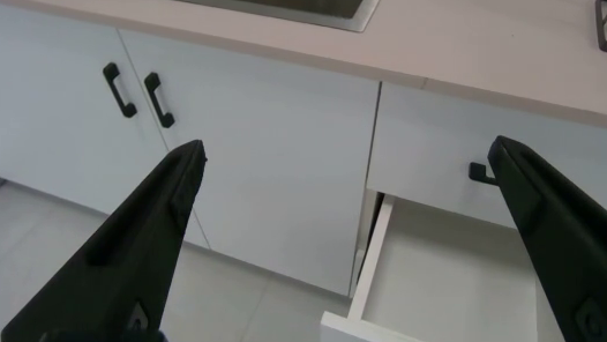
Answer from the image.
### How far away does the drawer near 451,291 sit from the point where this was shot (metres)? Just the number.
0.646

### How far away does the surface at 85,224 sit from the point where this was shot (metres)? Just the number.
1.138

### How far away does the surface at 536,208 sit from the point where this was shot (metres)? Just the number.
0.100

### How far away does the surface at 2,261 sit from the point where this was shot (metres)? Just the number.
1.082

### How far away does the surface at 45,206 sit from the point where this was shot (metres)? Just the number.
1.181

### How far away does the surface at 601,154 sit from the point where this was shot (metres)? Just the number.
0.414

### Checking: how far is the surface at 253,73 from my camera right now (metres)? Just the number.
0.511

